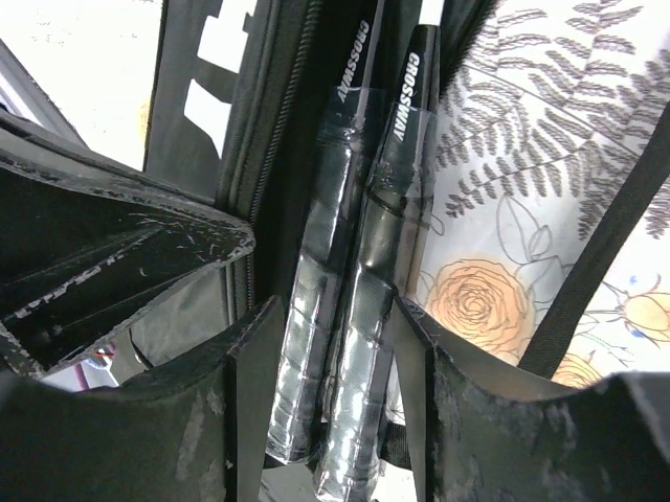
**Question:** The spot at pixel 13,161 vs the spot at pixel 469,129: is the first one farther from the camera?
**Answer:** Nope

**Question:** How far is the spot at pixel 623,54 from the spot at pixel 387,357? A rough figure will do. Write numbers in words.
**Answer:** Twelve centimetres

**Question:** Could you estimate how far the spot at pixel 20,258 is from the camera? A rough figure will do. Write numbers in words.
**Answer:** Eleven centimetres

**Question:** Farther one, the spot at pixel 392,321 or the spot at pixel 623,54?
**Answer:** The spot at pixel 392,321

